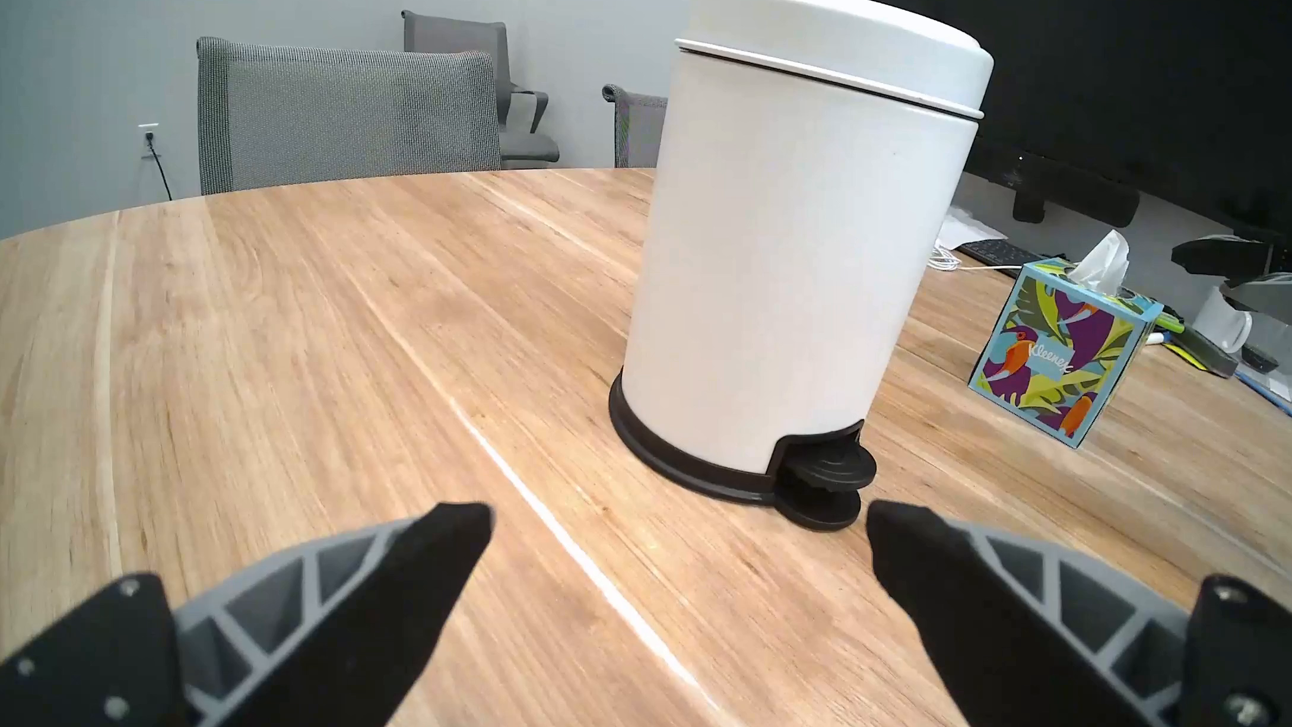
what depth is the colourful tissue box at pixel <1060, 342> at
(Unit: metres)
It's roughly 0.474 metres from the lens.
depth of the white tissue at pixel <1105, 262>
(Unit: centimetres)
The camera is 45.4 centimetres from the white tissue at pixel <1105, 262>.
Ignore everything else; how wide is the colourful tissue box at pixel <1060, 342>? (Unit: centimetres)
About 11.2 centimetres, judging by the image.
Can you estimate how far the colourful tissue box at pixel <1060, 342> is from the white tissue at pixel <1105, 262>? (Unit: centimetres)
7.7 centimetres
